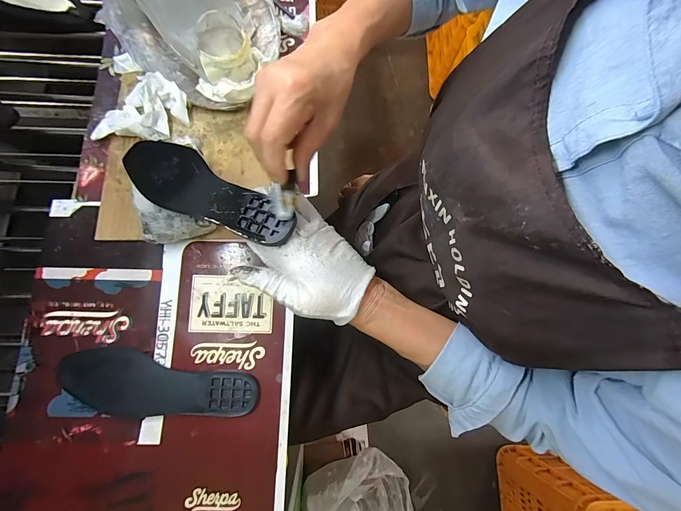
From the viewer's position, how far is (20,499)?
1.145ft

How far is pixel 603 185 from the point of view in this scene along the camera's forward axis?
15.9 centimetres

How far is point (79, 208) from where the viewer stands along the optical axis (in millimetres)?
422

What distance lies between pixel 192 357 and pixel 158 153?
250mm

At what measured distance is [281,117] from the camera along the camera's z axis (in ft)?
0.759

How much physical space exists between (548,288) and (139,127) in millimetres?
496

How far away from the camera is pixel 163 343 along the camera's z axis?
39.2cm

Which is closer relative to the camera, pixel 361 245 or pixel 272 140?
pixel 272 140

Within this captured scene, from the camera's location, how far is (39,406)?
37.1 centimetres

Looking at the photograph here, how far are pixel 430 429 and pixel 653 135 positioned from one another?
124.2 cm

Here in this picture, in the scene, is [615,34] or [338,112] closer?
[615,34]

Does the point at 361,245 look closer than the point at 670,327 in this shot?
No

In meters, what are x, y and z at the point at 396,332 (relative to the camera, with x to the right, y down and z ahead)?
(0.054, 0.074, 0.302)

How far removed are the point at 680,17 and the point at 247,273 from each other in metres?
0.268

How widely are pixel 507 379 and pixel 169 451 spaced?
14.81 inches

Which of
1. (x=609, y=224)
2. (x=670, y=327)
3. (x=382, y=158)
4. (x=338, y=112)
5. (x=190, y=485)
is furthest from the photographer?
(x=382, y=158)

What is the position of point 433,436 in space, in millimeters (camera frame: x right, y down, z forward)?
(340, 658, 1138)

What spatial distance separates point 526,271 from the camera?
18.8 centimetres

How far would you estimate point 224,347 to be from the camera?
394 millimetres

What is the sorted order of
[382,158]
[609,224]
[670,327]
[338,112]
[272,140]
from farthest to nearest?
[382,158] → [338,112] → [272,140] → [609,224] → [670,327]

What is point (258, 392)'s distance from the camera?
0.381 meters

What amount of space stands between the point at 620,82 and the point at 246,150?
0.401m

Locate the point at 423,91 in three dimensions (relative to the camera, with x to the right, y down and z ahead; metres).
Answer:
(0.404, -0.797, 1.525)
